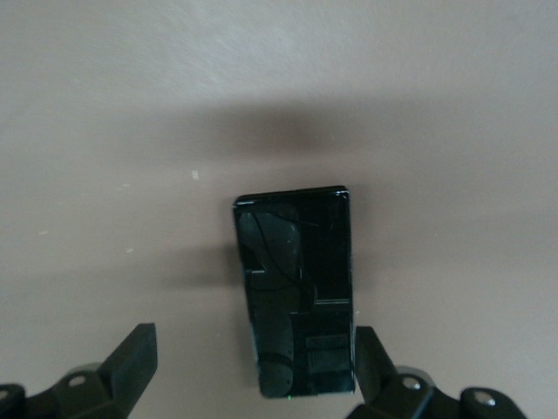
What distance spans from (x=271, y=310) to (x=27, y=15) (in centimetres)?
21.8

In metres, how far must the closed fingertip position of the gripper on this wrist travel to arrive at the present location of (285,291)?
0.060

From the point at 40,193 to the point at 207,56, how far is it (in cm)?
13.5

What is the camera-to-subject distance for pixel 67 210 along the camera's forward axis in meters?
0.213

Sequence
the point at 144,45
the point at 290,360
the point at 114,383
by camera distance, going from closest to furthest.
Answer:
the point at 114,383 → the point at 144,45 → the point at 290,360

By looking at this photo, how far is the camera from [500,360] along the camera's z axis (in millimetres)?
263

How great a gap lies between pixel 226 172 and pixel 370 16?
119 mm

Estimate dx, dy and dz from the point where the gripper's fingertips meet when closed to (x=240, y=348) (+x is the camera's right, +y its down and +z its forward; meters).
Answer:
(-0.020, 0.044, 0.090)

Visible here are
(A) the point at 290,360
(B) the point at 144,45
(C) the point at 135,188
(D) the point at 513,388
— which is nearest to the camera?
(B) the point at 144,45

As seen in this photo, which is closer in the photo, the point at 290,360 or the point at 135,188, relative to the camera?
the point at 135,188

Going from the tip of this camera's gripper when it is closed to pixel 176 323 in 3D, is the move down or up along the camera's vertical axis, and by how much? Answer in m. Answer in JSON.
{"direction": "down", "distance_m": 0.022}

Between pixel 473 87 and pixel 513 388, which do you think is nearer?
pixel 473 87

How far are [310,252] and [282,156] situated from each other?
0.205 feet

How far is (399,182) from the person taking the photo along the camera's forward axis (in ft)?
0.696

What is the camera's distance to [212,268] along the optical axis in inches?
9.05

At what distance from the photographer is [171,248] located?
0.224m

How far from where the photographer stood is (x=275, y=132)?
0.657 feet

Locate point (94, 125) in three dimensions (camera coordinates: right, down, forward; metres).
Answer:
(-0.109, -0.050, 0.196)

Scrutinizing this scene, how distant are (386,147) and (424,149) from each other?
0.077 ft

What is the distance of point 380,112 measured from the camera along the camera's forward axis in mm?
198

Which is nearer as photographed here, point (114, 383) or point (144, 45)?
point (114, 383)

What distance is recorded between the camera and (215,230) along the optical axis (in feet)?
0.723

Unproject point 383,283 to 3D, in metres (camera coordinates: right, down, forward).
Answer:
(0.072, 0.051, 0.237)

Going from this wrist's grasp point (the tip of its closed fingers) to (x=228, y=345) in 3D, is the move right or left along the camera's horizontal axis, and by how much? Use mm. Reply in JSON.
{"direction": "left", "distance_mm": 28}

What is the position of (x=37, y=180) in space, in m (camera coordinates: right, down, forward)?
(-0.151, -0.019, 0.206)

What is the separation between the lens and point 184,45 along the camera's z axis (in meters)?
0.183
